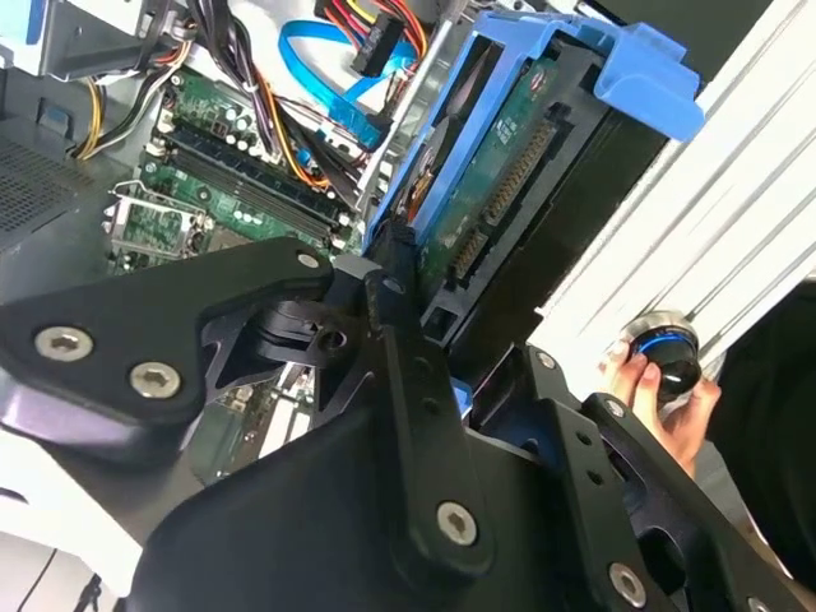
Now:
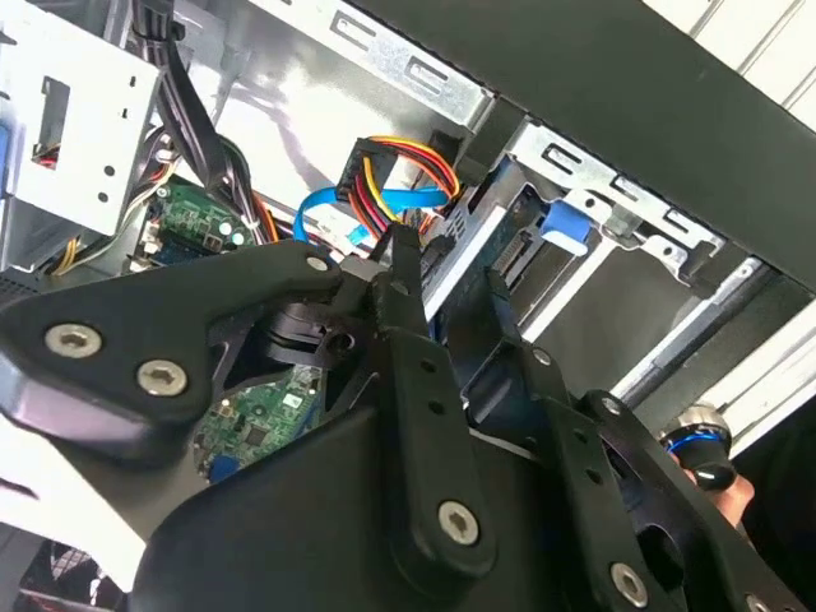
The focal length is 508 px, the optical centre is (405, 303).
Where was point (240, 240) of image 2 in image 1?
[243, 125]
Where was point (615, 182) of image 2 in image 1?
out of view
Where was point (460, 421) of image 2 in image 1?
on the gripper
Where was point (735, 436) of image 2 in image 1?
[703, 346]
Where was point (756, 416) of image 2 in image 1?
[723, 326]
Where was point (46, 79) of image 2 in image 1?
out of view
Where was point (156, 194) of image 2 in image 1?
[170, 81]
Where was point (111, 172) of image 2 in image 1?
out of view
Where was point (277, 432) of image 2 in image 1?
hidden
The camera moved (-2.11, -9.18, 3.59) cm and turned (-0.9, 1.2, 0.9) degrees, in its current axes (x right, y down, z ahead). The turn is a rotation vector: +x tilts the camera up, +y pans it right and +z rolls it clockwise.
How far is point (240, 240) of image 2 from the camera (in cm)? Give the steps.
Match in image 1: (243, 125)
Lens distortion: small
Without the rotation = (243, 125) rotated by (0.9, -1.2, -0.9) degrees = (227, 117)
Shift in y = 117 - 240 = -123 px
Pixels from centre = 117 - 303 = -186 px
Depth = (focal length * move down - pixels from centre * move ahead) / shift = (508 * (-9.18) - (-186) * 3.59) / (-123) = (-4663.44 - (-667.74)) / (-123) = -3995.7 / (-123) = 32.5 cm
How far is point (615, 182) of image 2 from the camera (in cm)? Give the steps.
Match in image 1: out of view, so can't triangulate
Depth: about 15.4 cm
